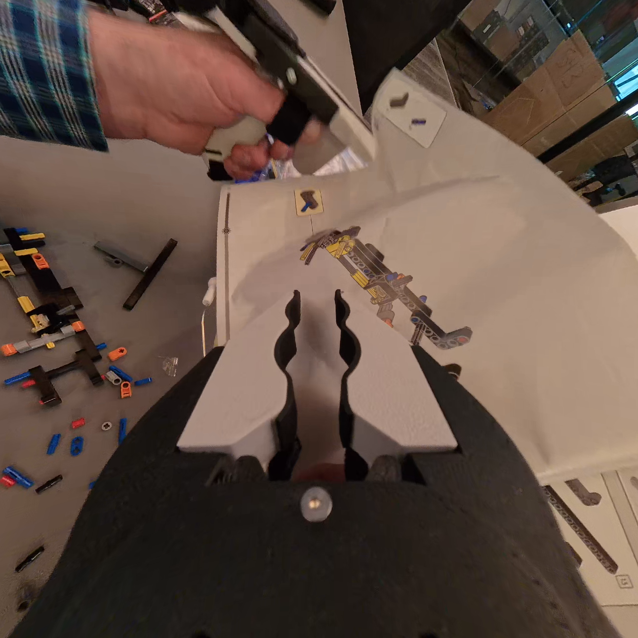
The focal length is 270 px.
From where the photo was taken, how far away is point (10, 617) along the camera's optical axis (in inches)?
7.86

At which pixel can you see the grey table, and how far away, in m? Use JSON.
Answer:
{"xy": [103, 193], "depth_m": 0.317}

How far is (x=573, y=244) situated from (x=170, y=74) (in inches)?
10.10

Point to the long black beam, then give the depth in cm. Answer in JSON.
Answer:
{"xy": [150, 274], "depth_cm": 30.9}

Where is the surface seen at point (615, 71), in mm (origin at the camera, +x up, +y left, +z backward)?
(3576, -4285, -3864)

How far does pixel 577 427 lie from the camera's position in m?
0.104

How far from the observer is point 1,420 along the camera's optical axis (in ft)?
0.741

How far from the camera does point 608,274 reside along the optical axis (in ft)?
0.391

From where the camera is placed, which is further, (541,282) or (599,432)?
(541,282)

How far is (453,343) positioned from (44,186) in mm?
425

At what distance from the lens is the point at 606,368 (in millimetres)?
107

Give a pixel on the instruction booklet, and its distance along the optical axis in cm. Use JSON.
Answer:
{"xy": [483, 276], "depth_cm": 13.5}

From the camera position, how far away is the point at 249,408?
7.2cm

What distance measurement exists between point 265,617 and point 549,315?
0.145 m

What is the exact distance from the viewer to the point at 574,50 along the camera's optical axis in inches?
82.66

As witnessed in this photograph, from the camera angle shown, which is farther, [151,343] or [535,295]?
[151,343]

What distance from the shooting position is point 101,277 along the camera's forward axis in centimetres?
29.2

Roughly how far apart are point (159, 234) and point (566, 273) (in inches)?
15.29

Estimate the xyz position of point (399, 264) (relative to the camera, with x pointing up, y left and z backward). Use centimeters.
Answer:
(3.1, -4.6, -15.2)

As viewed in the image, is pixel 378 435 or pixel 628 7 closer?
pixel 378 435
